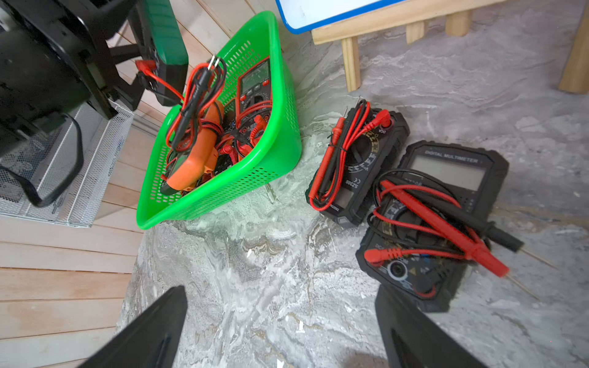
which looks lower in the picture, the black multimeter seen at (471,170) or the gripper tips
The gripper tips
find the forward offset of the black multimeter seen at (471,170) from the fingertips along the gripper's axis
7.9 cm
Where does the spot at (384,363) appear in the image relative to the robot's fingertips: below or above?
Below
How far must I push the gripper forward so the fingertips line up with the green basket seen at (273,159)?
18.4 cm
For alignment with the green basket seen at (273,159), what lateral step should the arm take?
1.5 cm to the left
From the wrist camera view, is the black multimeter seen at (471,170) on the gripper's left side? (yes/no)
No
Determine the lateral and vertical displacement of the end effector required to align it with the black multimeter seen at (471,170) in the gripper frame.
13.9 cm to the right, 2.6 cm up
